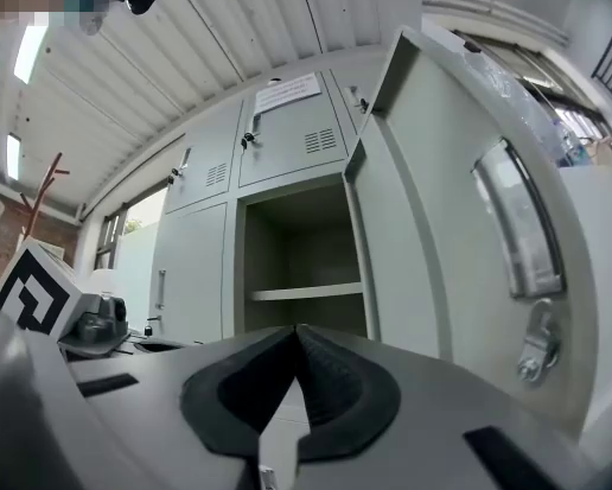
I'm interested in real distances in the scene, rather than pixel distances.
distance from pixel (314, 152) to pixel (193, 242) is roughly 35.9 cm
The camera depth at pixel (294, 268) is 72.6 cm.
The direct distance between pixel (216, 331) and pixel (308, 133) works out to 48.7 cm.
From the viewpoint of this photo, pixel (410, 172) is 17.6 cm away.
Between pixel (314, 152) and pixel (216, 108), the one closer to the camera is pixel (314, 152).
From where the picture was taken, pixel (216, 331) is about 32.0 cm away.
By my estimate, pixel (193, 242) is 39.5 cm from the camera.
